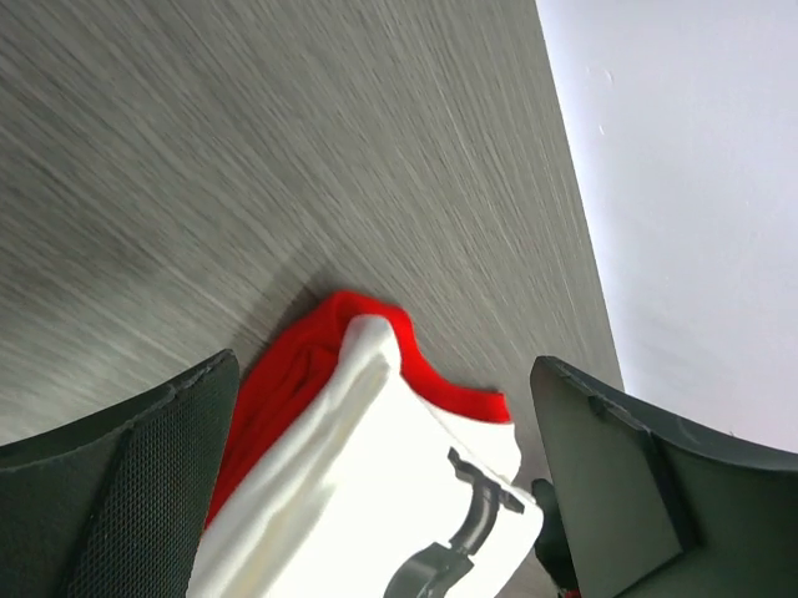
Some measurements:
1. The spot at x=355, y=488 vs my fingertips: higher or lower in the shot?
lower
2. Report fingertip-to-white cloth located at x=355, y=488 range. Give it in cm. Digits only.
7.0
